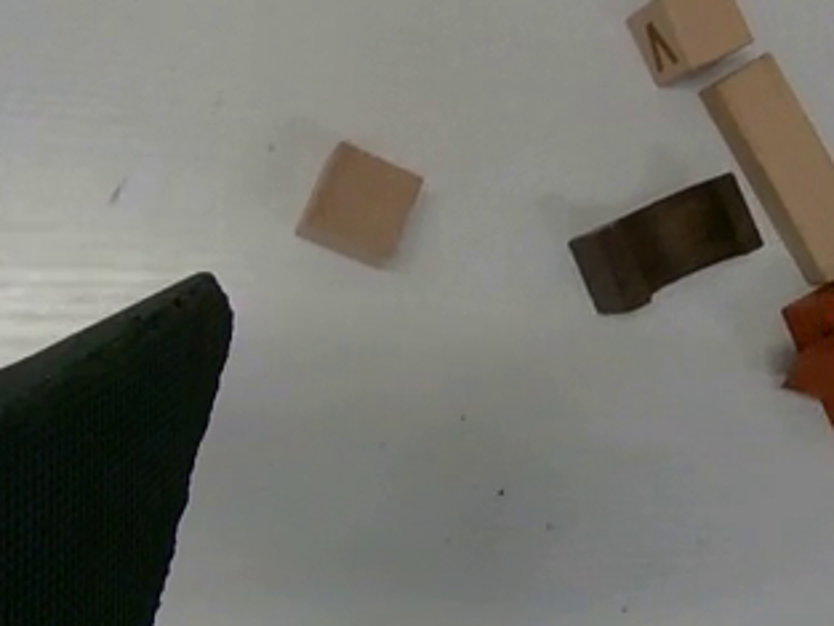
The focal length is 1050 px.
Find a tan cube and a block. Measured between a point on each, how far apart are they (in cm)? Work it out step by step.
Tan cube: at (363, 198), depth ≈ 33.2 cm
Block: at (688, 30), depth ≈ 38.3 cm
Difference across the image ≈ 12.4 cm
Depth difference = 38.3 - 33.2 = 5.1 cm
Straight-line distance = √(difference across the image² + depth difference²) = √(12.4² + 5.1²) = 13.4 cm
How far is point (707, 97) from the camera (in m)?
0.408
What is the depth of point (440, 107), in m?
0.376
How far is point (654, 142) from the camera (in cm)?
40.3
